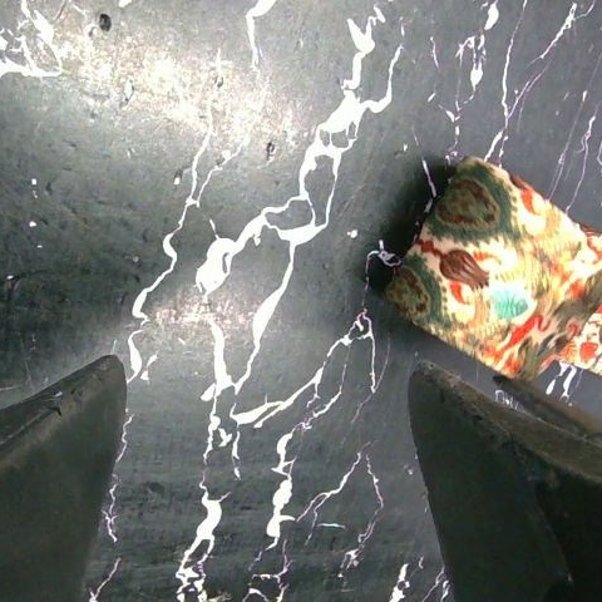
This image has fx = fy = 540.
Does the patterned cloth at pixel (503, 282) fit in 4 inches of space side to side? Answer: Yes.
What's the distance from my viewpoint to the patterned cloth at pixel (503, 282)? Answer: Approximately 0.193 meters.
